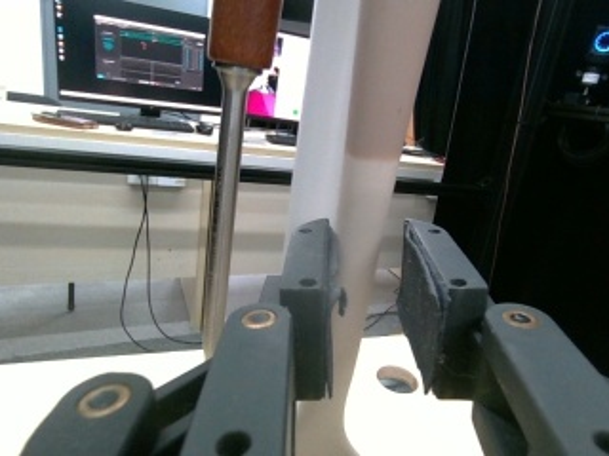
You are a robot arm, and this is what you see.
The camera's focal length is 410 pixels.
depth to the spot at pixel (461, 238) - 1.395 m
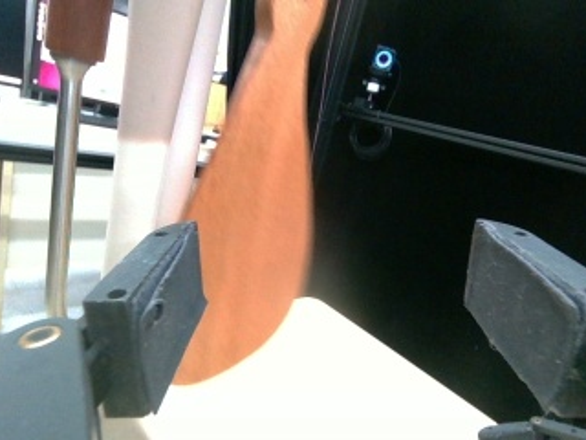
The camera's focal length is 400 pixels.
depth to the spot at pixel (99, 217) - 1.475 m
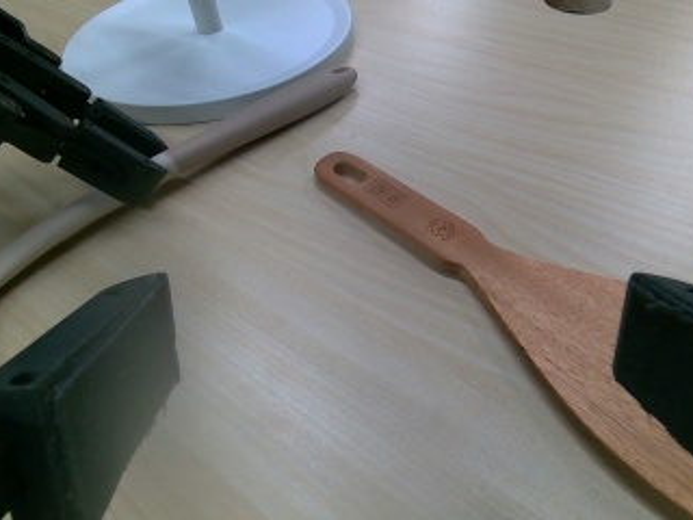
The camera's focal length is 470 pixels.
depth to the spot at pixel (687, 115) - 0.259 m
